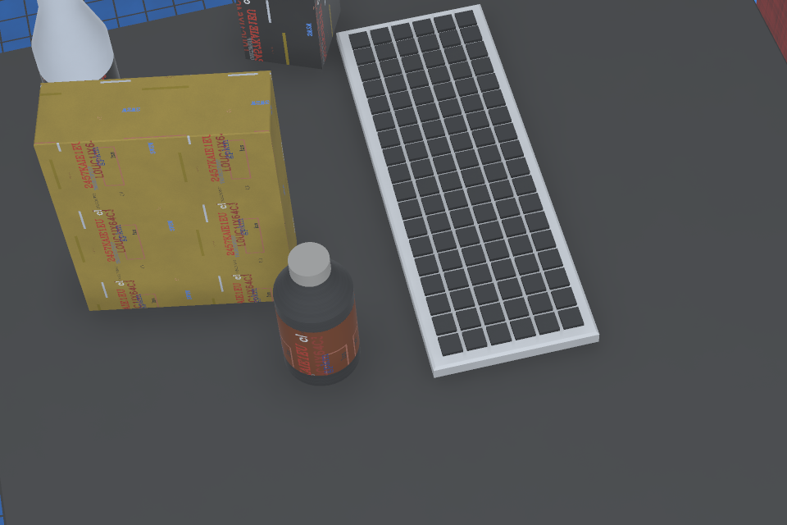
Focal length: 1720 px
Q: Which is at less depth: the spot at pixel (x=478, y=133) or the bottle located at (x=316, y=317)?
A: the bottle located at (x=316, y=317)
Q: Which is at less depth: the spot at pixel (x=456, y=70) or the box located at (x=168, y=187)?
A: the box located at (x=168, y=187)
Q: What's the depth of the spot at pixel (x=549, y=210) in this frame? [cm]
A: around 137 cm
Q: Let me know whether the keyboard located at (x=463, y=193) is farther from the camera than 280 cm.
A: no
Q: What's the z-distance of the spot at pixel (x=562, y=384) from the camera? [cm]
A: around 130 cm
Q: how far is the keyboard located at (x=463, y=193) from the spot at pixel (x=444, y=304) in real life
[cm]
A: around 11 cm
